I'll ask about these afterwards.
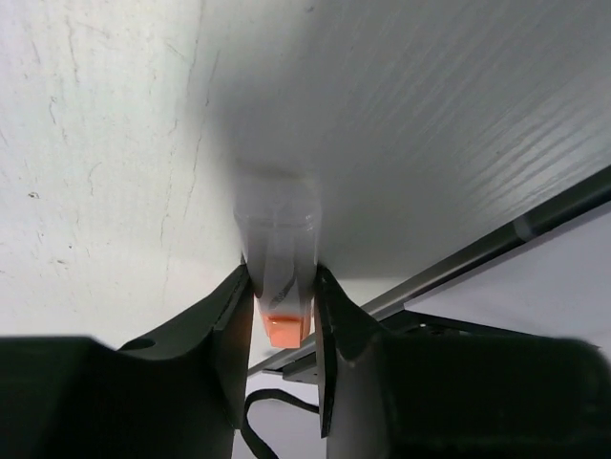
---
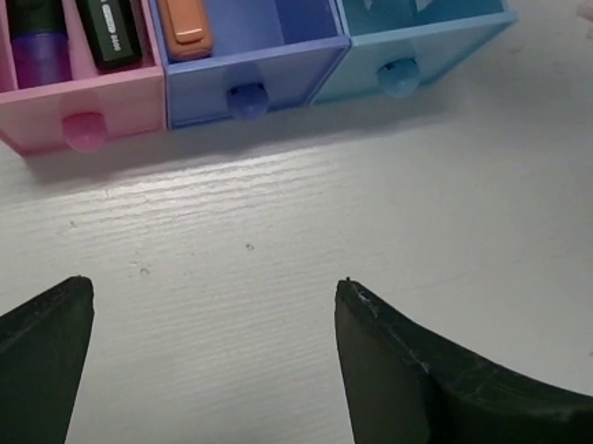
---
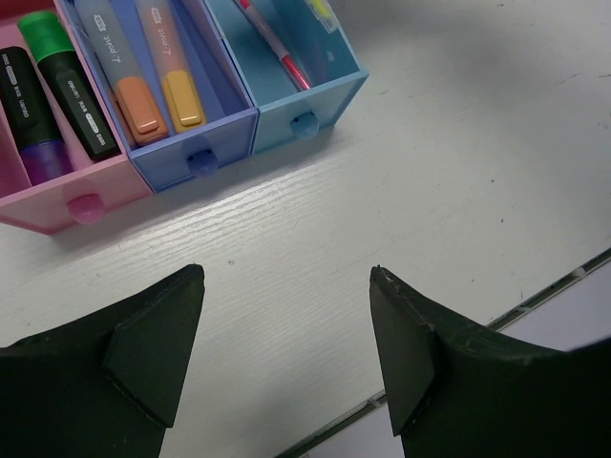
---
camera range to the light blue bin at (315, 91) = 21.8 centimetres
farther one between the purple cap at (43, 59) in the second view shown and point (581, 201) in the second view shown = Point (581, 201) in the second view shown
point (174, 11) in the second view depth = 25.7 centimetres
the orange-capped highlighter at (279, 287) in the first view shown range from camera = 13.3 centimetres
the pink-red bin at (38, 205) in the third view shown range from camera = 19.6 centimetres
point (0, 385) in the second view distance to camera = 8.7 centimetres
